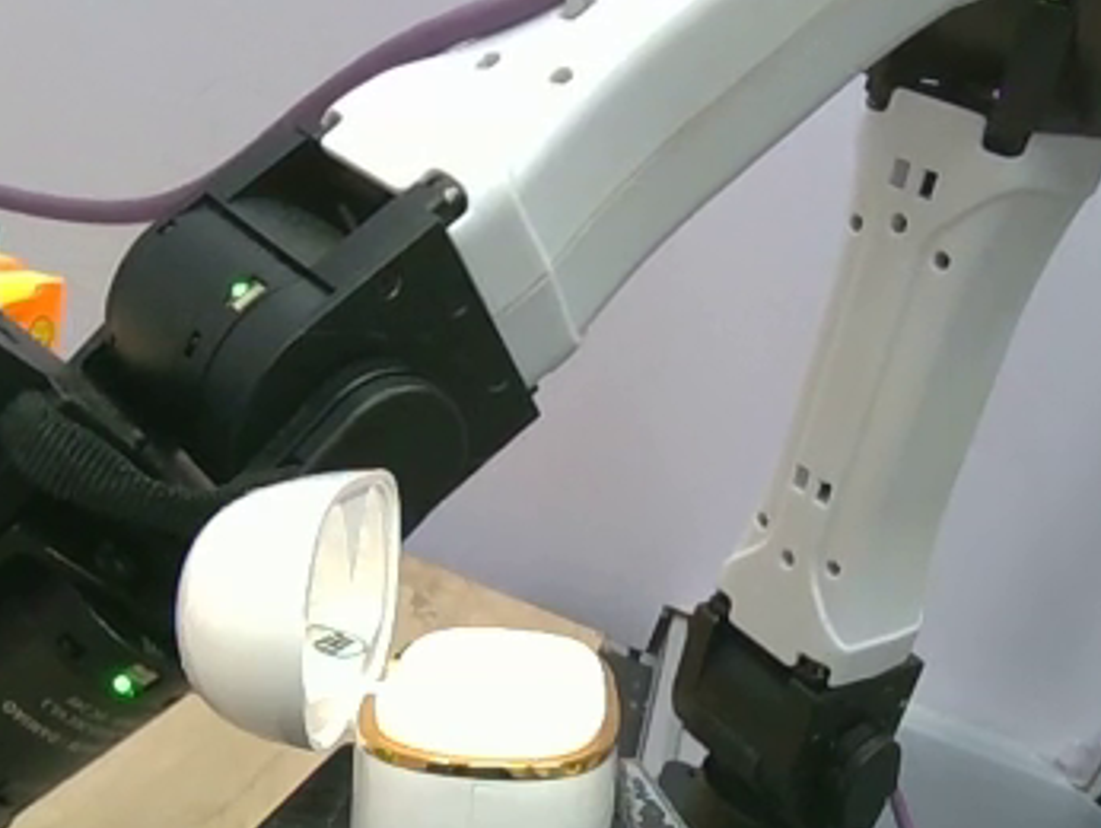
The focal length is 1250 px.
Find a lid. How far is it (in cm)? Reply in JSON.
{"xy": [287, 590], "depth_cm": 11.5}
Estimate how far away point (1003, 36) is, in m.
0.331
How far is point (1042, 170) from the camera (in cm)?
35.6
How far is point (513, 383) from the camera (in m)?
0.265
